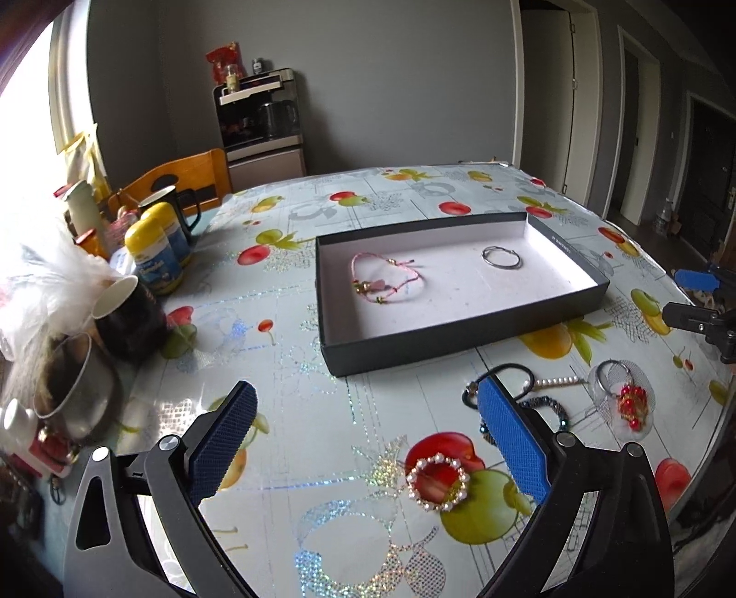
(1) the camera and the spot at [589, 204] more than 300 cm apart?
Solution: No.
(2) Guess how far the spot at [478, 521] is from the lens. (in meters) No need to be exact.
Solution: Depth: 0.13 m.
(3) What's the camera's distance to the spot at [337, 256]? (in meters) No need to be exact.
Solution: Roughly 0.34 m.
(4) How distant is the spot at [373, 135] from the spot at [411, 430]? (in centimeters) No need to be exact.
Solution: I get 148 cm.
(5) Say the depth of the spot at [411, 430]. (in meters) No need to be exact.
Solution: The spot at [411, 430] sits about 0.18 m away.
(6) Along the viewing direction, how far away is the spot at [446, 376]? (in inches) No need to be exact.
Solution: Estimated at 8 in.
